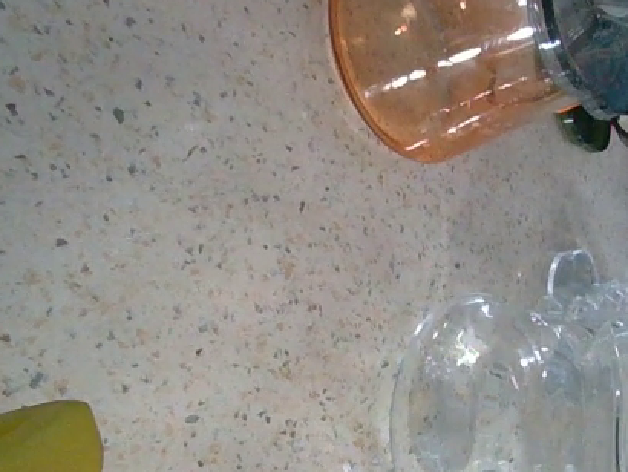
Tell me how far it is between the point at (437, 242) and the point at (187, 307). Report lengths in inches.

~5.3 inches

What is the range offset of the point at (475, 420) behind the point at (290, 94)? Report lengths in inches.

~2.8 inches

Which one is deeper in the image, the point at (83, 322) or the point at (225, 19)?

the point at (225, 19)

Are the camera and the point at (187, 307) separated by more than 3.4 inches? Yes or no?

yes

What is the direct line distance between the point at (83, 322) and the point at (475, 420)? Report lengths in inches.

~7.9 inches

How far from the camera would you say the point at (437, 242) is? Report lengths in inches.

~11.0 inches

